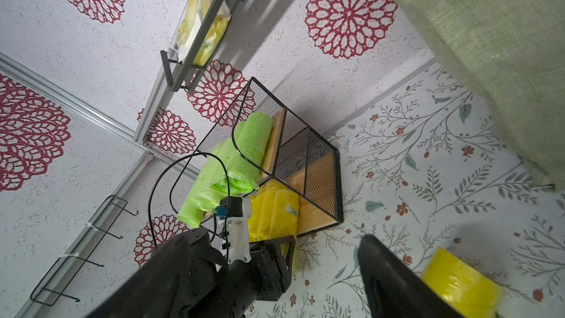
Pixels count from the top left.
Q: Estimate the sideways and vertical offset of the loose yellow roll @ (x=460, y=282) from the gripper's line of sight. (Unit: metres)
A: right 0.164 metres, then down 0.105 metres
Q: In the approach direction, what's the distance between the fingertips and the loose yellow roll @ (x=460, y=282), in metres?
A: 0.046 metres
